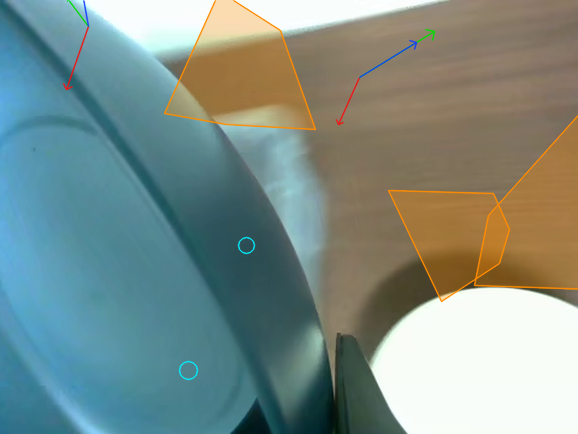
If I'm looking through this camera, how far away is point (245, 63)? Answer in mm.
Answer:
about 516 mm
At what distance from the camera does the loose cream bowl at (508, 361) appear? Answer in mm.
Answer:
about 321 mm
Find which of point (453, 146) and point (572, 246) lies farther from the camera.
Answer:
point (453, 146)
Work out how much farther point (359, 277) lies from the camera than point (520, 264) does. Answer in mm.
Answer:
about 54 mm
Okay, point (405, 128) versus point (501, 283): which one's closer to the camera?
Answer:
point (501, 283)
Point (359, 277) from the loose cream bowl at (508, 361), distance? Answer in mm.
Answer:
about 149 mm
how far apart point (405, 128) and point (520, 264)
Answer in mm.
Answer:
about 176 mm
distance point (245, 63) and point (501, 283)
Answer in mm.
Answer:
about 402 mm
